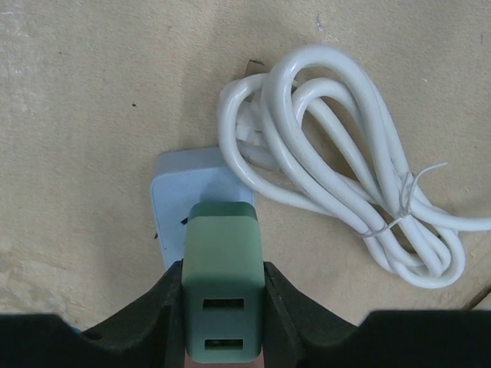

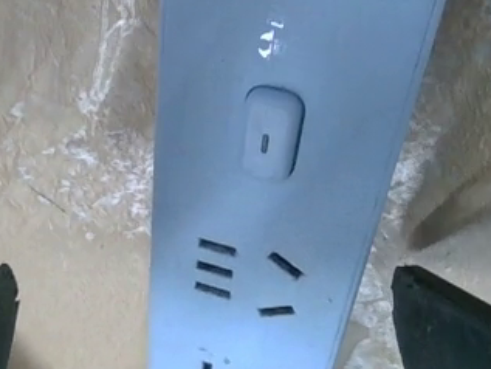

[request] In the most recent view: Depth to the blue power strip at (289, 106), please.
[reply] Roughly 11.4 centimetres
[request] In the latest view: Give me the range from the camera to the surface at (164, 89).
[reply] Roughly 12.0 centimetres
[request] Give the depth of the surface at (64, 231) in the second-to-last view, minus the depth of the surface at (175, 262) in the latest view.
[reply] 4.4 centimetres
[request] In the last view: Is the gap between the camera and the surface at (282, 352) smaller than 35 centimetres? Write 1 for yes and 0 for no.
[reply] 1
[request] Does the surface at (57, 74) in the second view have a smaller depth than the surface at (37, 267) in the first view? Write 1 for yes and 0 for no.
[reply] 1
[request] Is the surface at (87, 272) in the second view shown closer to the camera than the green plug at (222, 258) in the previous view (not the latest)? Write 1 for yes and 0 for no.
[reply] 0
